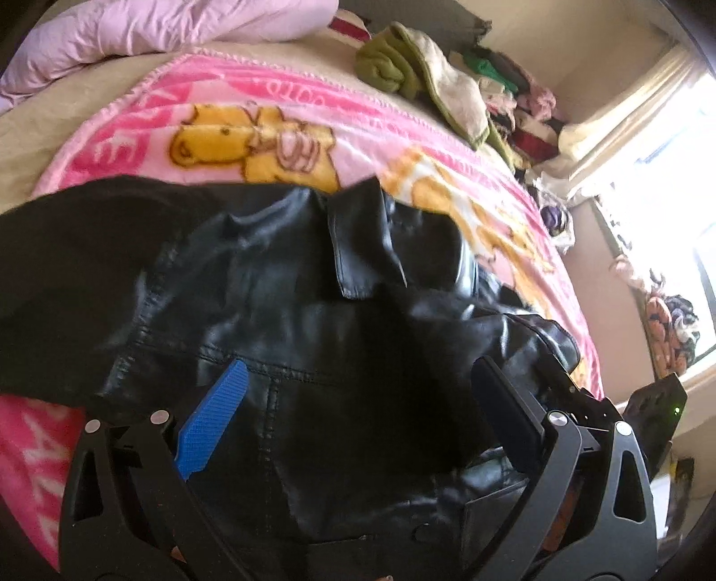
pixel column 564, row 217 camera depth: 53.3 in
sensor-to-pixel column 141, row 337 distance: 4.8 in
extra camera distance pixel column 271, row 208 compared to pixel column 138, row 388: 3.5 in
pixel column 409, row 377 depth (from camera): 8.5 in
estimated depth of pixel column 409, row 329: 8.4 in
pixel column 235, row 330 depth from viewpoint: 6.4 in
